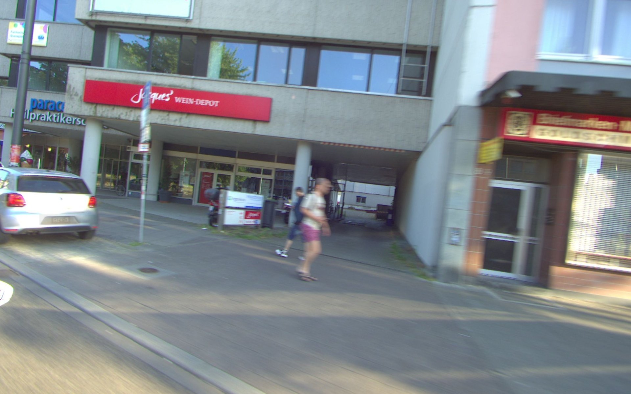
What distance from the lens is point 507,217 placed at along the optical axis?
727cm

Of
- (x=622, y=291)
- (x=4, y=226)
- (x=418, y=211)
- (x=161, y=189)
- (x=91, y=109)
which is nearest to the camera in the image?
(x=4, y=226)

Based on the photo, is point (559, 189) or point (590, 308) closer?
point (590, 308)

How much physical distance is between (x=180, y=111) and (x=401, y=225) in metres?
12.2

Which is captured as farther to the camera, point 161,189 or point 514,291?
point 161,189

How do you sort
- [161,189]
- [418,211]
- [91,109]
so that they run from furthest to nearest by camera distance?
[161,189] > [91,109] > [418,211]

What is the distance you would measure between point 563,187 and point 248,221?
8.53 meters

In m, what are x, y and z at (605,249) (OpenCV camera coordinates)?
(6.05, 0.87, 6.80)

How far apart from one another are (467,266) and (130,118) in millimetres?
13596

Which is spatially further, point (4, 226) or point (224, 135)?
point (224, 135)

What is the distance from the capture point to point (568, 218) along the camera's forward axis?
6.54 meters

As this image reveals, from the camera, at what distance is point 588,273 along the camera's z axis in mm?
6487

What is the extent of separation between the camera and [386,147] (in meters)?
12.5

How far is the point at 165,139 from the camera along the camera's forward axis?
58.3ft

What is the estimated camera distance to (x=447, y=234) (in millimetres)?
6822

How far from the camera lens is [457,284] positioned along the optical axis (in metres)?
6.72

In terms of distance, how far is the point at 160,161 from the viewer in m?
19.2

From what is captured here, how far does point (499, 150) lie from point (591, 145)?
1973mm

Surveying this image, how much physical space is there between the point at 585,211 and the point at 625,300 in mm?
1791

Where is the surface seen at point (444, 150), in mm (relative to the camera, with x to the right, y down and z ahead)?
(2867, -1193, 7297)

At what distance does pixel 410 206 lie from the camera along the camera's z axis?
44.9 ft

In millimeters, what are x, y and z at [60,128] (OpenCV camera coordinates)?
(-14897, -4352, 18866)

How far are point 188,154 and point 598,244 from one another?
18.9m
